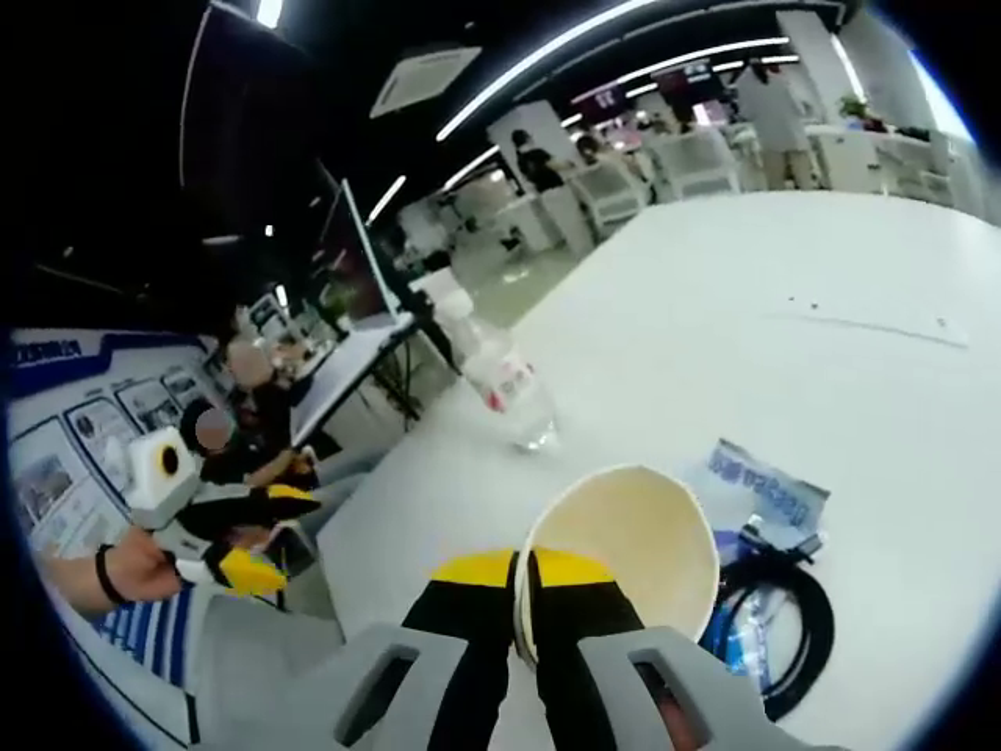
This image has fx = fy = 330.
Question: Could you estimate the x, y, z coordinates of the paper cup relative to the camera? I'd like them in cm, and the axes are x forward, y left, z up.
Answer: (11.4, -4.5, -4.9)

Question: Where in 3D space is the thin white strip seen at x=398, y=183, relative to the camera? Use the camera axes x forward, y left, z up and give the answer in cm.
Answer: (384.7, 167.7, 296.1)

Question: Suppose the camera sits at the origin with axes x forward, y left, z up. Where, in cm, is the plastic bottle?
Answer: (28.6, 2.1, 2.4)

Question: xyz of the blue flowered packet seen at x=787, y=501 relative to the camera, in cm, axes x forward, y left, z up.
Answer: (15.3, -17.5, -7.1)

